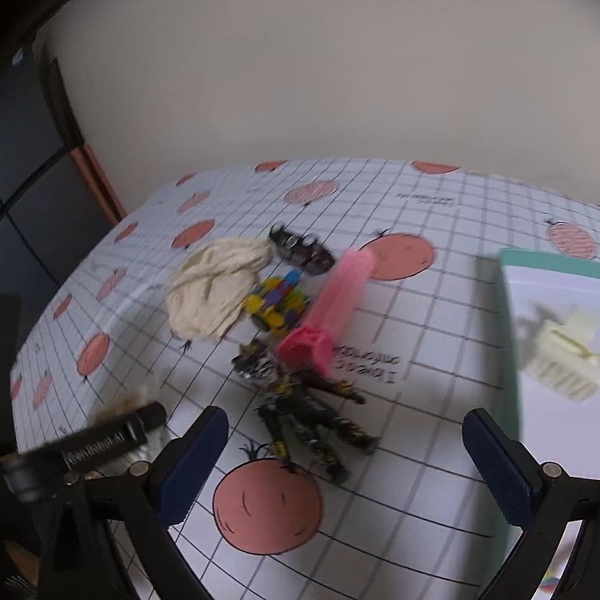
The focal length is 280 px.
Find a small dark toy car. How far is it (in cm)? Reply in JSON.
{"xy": [301, 249], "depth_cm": 22.5}
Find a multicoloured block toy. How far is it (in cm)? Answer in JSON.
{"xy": [278, 300], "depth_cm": 18.6}
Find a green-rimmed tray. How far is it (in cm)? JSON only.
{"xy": [509, 296], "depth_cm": 15.6}
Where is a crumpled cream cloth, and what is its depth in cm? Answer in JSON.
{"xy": [213, 291], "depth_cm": 21.1}
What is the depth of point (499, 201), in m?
0.272
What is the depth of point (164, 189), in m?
0.572
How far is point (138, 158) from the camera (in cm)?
71.2
